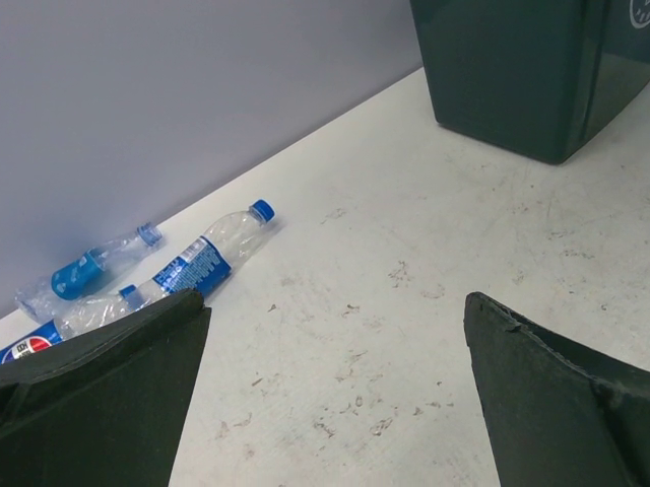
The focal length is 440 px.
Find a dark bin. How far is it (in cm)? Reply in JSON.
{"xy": [529, 71], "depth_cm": 47.7}
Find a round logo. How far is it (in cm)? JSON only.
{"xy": [31, 340], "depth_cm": 49.5}
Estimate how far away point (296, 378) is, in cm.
44.4
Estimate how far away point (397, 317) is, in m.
0.463
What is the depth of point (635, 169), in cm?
51.6
